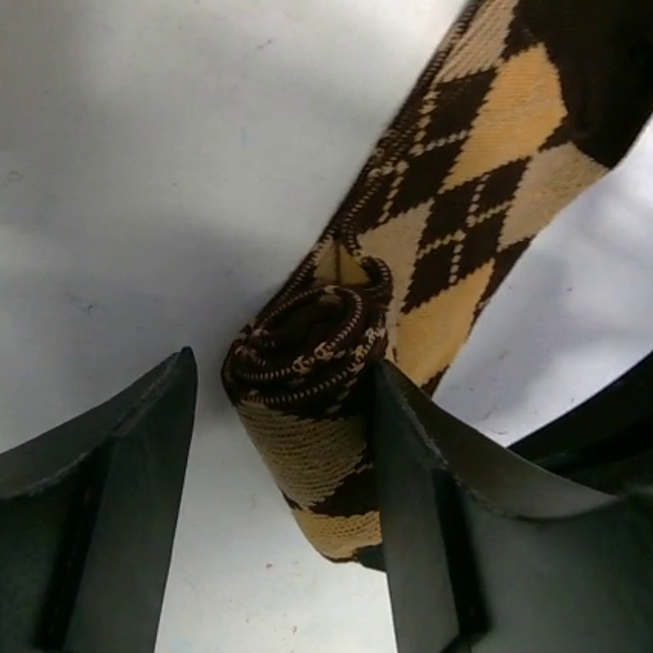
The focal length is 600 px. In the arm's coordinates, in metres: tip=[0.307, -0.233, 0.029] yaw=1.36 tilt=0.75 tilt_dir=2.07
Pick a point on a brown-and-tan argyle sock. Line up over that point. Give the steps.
Brown-and-tan argyle sock: pixel (541, 86)
Spot straight below the gripper: (281, 368)
Error right in the picture ≈ 0.096 m
Error up in the picture ≈ 0.062 m
Picture right, in the arm's axes = (cos(yaw), sin(yaw)) = (cos(1.36), sin(1.36)) = (0.209, 0.978)
Picture up, in the arm's axes = (-sin(yaw), cos(yaw)) = (-0.978, 0.209)
Move = error right × picture right + error up × picture up = 0.096 × (0.209, 0.978) + 0.062 × (-0.978, 0.209) = (-0.041, 0.107) m
Goal = tip + move = (0.307, -0.233) + (-0.041, 0.107) = (0.266, -0.126) m
Distance to move = √((-0.041)² + 0.107²) = 0.115 m
Lined up to begin with (within 0.02 m)? 0.115 ≥ 0.02, so no
